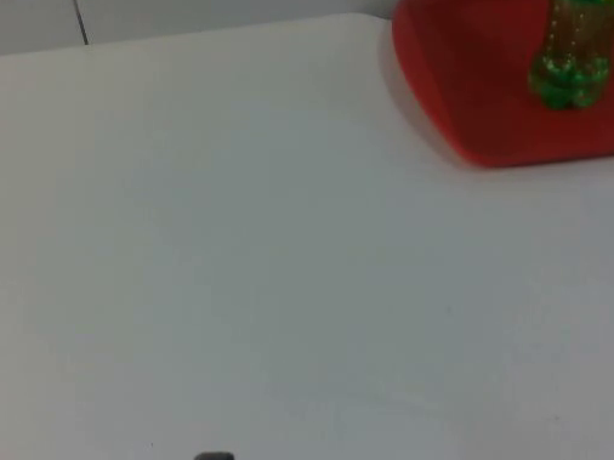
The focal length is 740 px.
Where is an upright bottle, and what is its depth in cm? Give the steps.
Pixel: (574, 49)
Endpoints: (543, 38), (609, 56)
Apparent size = √((609 − 543)² + (56 − 38)²) = 68 px
True size ≈ 5.3 cm
Distance = focal length × true size ÷ apparent size = 740 × 5.3 ÷ 68 = 57.7 cm
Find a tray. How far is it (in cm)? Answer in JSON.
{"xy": [493, 103], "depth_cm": 63.1}
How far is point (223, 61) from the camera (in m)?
0.707
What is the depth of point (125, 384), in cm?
47.6
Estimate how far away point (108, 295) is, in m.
0.526
